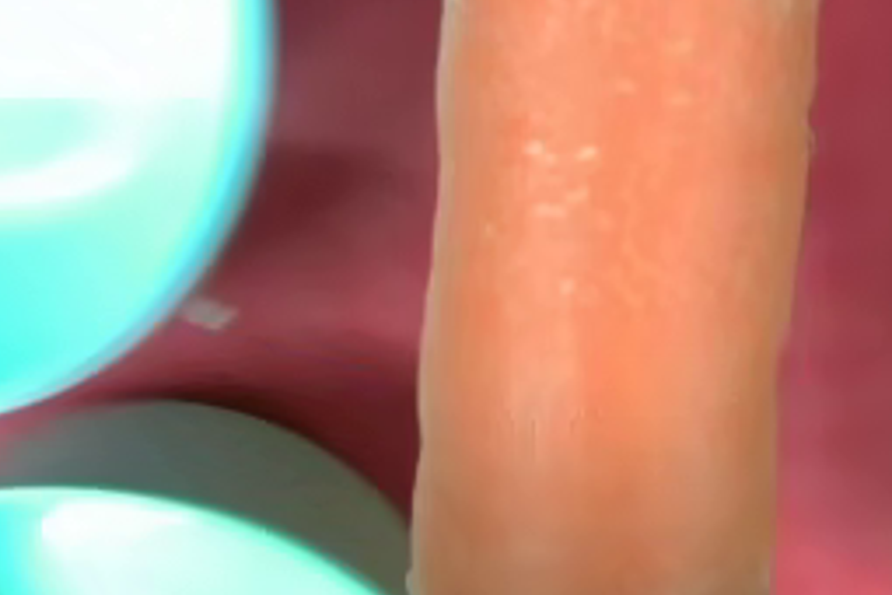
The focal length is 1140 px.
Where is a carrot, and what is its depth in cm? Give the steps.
Position in the image: (627, 36)
Edge pixels: (434, 271), (790, 292)
Apparent size = sqrt((790 - 434)**2 + (292 - 271)**2) = 357 px
Actual size ~ 2.4 cm
Depth = focal length * actual size / apparent size = 1140 * 2.4 / 357 = 7.7 cm
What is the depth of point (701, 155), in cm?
7.2
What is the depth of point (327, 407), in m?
0.21
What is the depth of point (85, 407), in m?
0.20
